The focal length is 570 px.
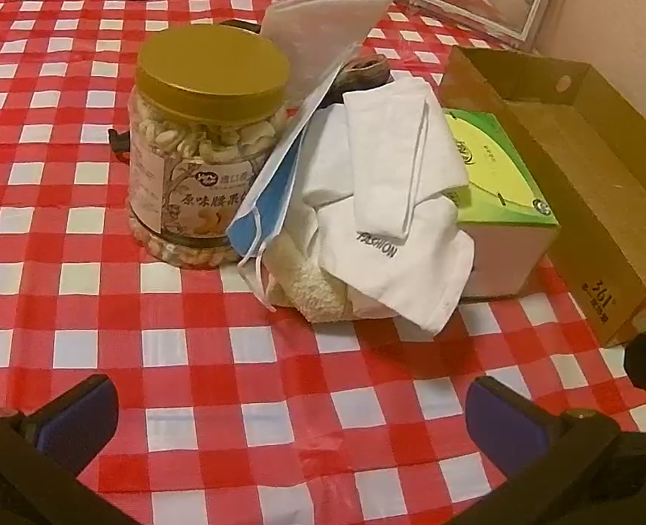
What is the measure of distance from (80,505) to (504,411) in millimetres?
88

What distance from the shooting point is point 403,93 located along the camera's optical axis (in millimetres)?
342

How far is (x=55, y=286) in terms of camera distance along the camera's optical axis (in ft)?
1.116

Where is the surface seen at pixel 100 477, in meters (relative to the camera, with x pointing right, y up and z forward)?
(-0.116, -0.115, 0.266)

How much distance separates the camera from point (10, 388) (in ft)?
0.934

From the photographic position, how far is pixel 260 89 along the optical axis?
30.1 centimetres

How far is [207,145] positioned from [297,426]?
169 mm

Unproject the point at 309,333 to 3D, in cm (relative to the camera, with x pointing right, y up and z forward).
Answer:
(-0.8, -4.5, 35.9)

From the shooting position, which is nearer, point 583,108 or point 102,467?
point 102,467

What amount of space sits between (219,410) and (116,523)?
25.7cm

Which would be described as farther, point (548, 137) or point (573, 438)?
point (548, 137)

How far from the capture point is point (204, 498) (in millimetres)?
272

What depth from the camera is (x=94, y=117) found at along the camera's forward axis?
46.4 cm

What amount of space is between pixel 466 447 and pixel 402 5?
2.150 feet

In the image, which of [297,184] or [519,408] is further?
[297,184]

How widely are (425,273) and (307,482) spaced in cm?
13.1

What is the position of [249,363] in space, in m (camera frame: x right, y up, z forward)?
(-0.044, -0.061, 0.337)

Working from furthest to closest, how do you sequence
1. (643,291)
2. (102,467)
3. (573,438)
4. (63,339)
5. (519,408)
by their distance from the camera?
(643,291)
(63,339)
(102,467)
(519,408)
(573,438)

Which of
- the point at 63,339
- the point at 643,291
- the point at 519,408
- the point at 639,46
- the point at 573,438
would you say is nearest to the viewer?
the point at 573,438

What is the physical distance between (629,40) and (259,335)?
0.590 metres

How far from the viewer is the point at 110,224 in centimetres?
38.8

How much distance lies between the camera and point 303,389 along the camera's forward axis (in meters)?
0.330

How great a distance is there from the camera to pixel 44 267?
0.347m
